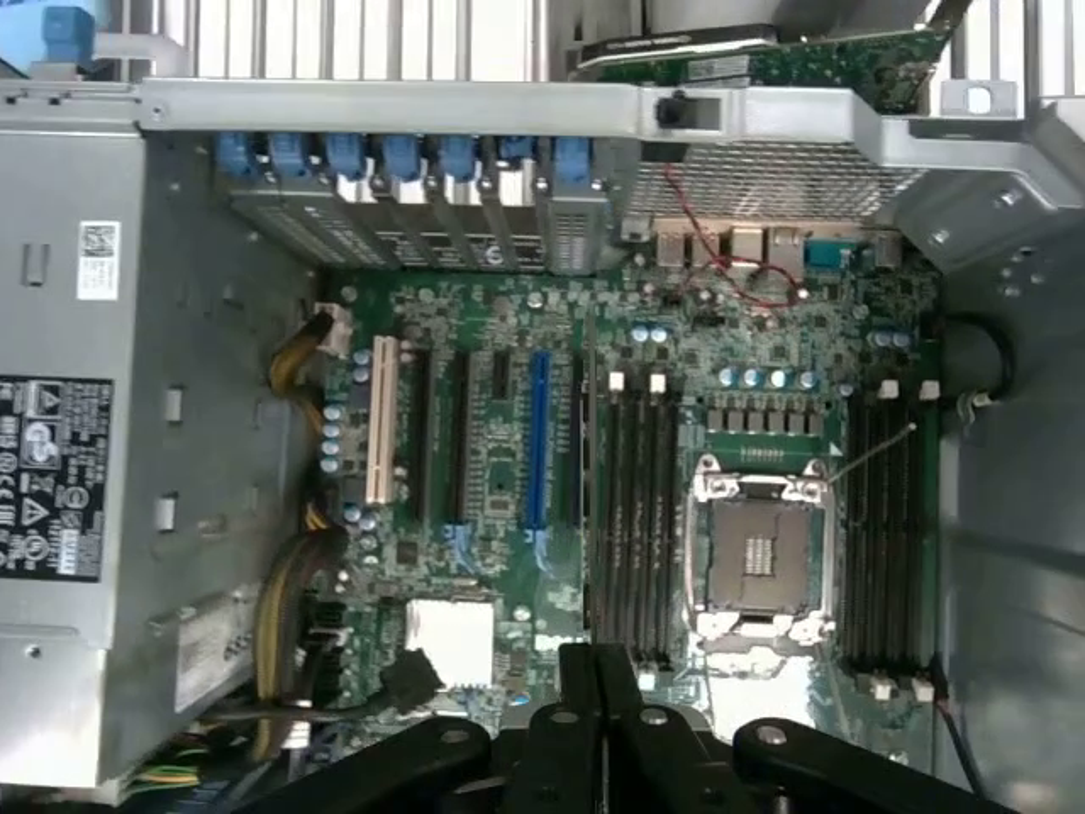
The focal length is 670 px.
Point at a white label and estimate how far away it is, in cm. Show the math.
Location: (99, 236)
Opposite edges: (97, 299), (99, 223)
Span in pixels = √((99 − 97)² + (299 − 223)²) = 76 px
Real span ≈ 2.5 cm
Depth = focal length × real span / span in pixels = 670 × 2.5 / 76 = 22.0 cm
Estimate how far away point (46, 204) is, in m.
0.21
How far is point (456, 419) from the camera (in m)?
0.35
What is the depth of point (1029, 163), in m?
0.21
